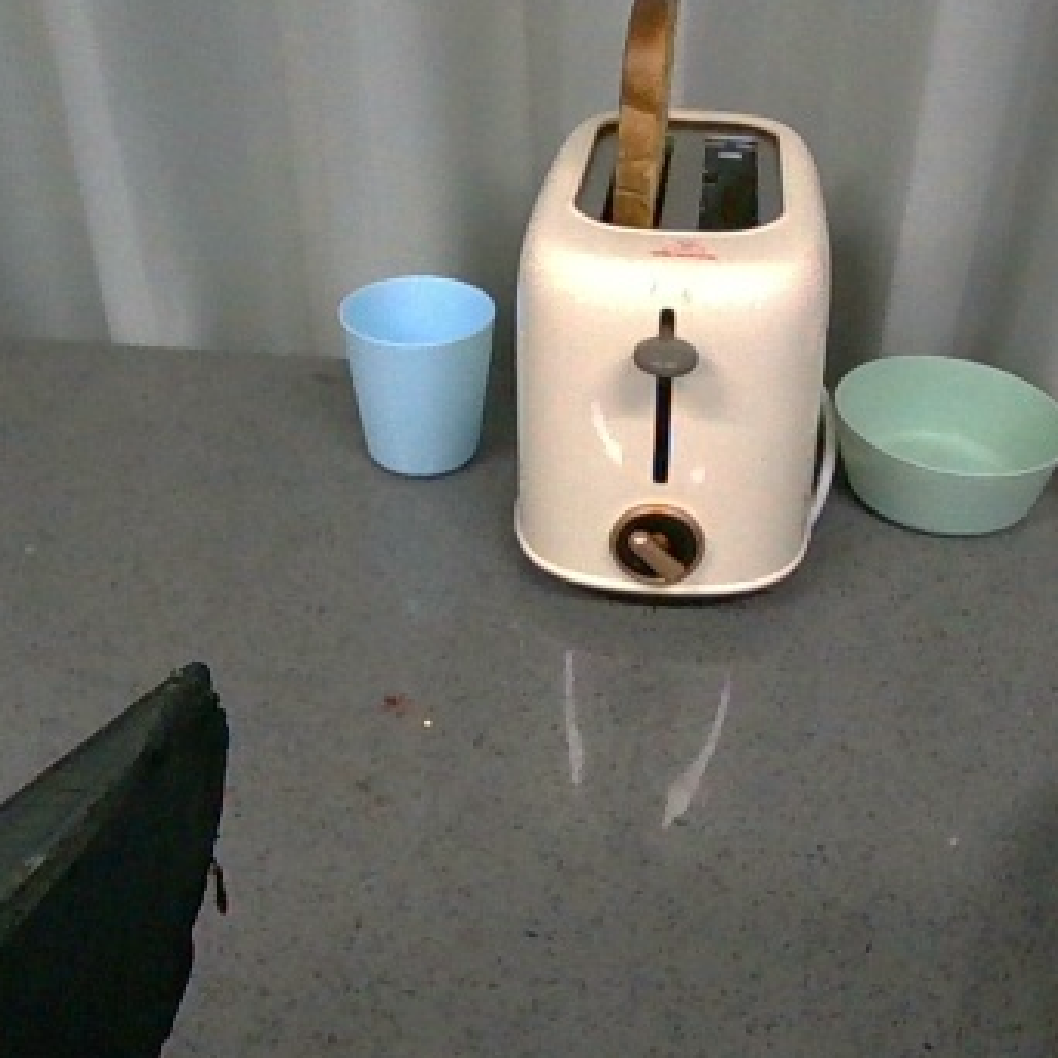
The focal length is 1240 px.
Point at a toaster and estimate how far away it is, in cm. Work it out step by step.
Position in the image: (669, 338)
Edge pixels: (517, 352), (823, 356)
Size in the image = sqrt((823 - 517)**2 + (356 - 352)**2) = 306 px
True size ~ 12.5 cm
Distance = focal length * true size / size in the image = 1240 * 12.5 / 306 = 50.7 cm
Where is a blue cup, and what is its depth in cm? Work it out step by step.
Position in the image: (437, 419)
Edge pixels: (417, 276), (417, 474)
Size in the image = 474 - 276 = 198 px
True size ~ 11.0 cm
Distance = focal length * true size / size in the image = 1240 * 11.0 / 198 = 68.9 cm
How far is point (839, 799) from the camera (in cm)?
47.0
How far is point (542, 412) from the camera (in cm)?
51.6
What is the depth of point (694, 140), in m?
0.620
